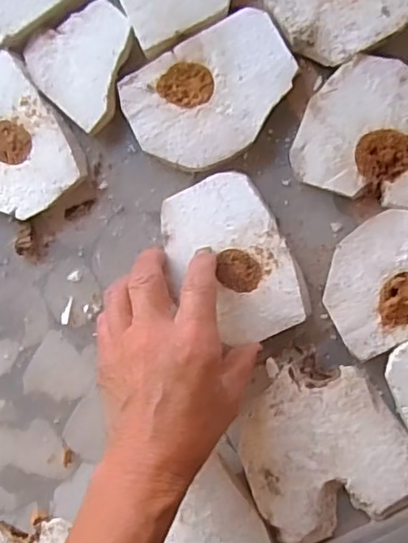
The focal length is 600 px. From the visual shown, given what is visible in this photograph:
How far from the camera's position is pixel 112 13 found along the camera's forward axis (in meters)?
0.39

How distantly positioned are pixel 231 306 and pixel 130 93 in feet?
0.50

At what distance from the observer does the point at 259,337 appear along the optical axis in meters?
0.39

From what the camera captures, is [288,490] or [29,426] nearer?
[288,490]

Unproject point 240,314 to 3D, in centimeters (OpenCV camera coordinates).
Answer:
(2.3, 2.9, 39.3)

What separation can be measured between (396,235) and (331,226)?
40mm

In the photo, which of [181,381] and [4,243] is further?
[4,243]

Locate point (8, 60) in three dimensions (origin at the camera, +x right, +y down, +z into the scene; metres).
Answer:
(-0.129, -0.137, 0.399)

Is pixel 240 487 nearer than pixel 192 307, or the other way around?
pixel 192 307

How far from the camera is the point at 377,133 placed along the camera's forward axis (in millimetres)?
374

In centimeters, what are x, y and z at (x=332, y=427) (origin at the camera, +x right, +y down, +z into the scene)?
(8.3, 10.2, 38.5)

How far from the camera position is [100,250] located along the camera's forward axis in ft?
1.35

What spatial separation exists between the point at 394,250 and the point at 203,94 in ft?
0.50

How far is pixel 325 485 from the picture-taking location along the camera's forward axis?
388mm

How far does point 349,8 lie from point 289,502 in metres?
0.31

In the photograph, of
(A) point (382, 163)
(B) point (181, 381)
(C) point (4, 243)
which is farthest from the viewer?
(C) point (4, 243)

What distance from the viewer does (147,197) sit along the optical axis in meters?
0.41

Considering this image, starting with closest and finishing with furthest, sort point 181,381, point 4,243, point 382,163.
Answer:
point 181,381
point 382,163
point 4,243

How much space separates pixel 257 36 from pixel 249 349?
191 mm

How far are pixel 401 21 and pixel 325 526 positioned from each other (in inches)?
12.51

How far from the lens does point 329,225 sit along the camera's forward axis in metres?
0.39

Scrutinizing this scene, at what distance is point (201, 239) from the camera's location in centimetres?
39.4

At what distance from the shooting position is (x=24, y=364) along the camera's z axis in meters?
0.45
